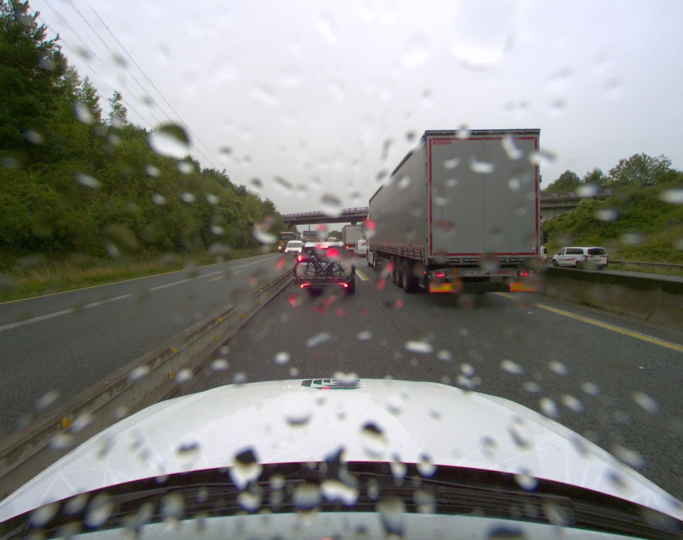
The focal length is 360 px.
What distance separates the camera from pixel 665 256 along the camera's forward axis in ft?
104

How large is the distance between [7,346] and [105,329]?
52.5 inches

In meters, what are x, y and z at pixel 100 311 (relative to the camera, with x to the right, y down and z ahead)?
(-5.62, 0.95, 8.23)

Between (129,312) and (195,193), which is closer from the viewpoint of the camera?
(129,312)

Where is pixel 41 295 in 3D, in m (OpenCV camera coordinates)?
(-9.40, 0.78, 10.97)

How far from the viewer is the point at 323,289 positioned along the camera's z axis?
9619 millimetres

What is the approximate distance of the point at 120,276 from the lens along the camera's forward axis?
52.0 feet

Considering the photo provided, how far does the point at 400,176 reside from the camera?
7.95 m

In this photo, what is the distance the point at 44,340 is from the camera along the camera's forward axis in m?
5.76

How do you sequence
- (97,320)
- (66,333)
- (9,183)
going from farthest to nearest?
(9,183) > (97,320) > (66,333)

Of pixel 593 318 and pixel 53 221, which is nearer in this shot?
pixel 593 318

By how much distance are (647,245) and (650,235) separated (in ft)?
10.9

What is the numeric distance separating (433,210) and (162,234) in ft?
78.2

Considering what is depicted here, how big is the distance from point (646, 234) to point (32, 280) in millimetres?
48973

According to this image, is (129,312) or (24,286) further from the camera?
(24,286)

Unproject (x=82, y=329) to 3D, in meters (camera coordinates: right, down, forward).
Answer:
(-4.76, 1.05, 6.50)

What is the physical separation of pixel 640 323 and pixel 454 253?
3432 millimetres

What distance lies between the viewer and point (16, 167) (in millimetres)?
17311

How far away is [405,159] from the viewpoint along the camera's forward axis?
7.92 m

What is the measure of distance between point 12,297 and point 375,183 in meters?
10.8

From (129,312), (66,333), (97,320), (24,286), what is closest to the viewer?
(66,333)

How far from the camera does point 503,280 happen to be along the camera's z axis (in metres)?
13.1

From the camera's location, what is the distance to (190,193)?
3682 cm
